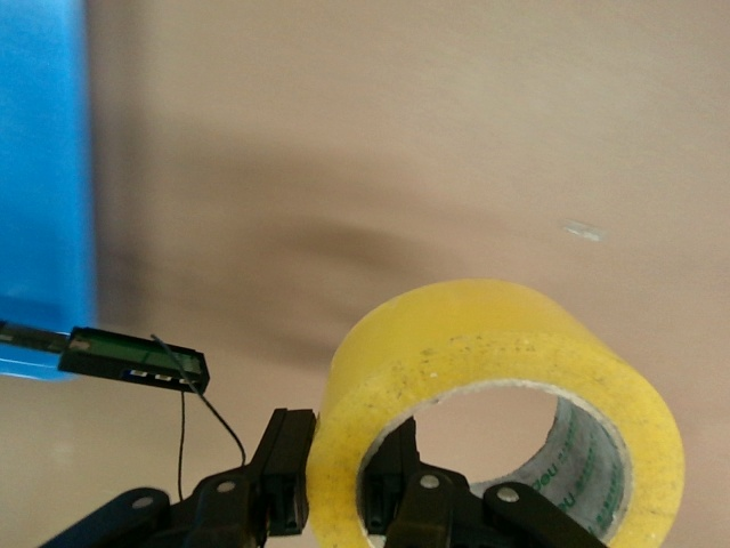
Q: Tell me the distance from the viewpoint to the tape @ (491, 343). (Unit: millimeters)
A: ~116 millimeters
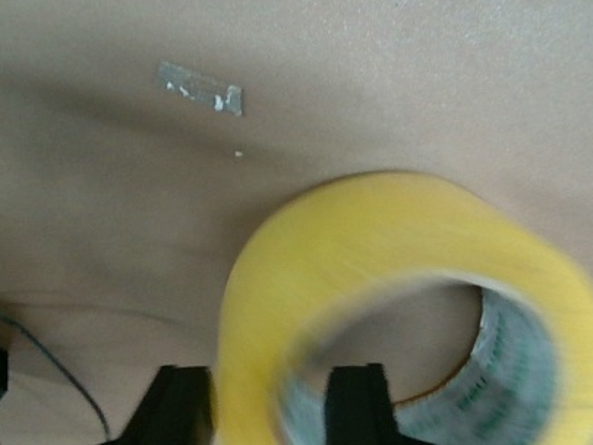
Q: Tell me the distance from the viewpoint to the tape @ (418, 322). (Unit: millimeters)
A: ~209 millimeters
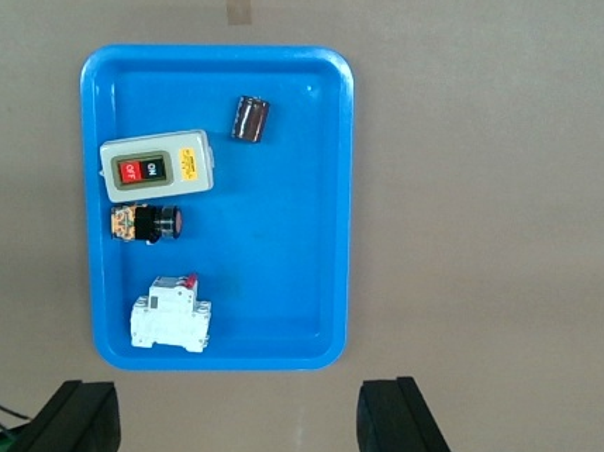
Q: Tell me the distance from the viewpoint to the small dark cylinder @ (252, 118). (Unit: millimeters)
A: ~530 millimeters
